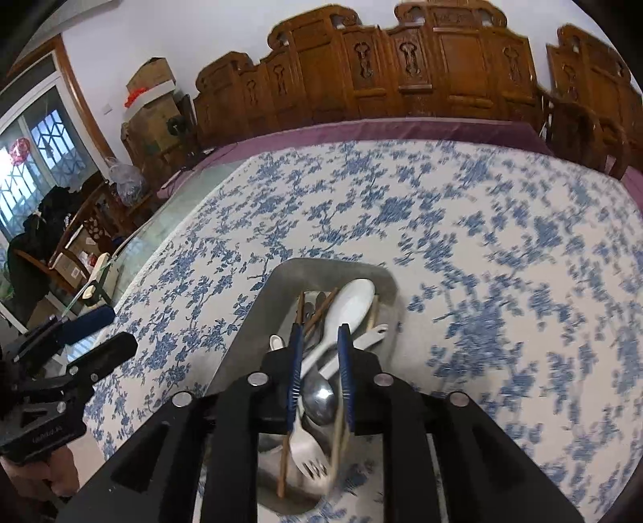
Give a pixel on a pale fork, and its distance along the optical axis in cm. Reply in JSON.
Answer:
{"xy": [306, 455], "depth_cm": 15.0}

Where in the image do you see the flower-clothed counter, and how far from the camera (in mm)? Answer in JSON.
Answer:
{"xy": [482, 225], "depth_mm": 268}

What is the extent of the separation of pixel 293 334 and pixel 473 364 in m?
0.17

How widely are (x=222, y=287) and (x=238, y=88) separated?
1.49 m

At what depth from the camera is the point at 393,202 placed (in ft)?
1.14

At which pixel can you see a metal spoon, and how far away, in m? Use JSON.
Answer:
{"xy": [320, 396], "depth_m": 0.183}

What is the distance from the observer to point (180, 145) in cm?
140.8

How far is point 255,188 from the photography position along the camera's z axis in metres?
0.52

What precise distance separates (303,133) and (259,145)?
26.0 centimetres

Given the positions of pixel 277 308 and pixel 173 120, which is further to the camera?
pixel 173 120

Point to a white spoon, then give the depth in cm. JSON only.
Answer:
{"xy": [354, 300], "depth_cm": 22.1}

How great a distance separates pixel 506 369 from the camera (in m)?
0.16

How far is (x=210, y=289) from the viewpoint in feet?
1.10

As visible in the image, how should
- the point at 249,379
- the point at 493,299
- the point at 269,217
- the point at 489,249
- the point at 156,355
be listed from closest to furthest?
the point at 249,379 < the point at 493,299 < the point at 489,249 < the point at 156,355 < the point at 269,217

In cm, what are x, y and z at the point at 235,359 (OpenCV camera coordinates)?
(-7.5, 7.8, 20.1)

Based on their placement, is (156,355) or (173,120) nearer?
(156,355)

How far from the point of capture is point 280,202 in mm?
439

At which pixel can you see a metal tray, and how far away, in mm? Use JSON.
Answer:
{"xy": [257, 306], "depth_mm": 224}

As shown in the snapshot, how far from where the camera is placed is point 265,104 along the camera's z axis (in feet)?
3.91

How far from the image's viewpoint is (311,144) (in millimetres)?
925

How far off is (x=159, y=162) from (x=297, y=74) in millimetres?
1079

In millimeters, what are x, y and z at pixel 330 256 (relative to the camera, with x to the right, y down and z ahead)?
(14, -19, 306)
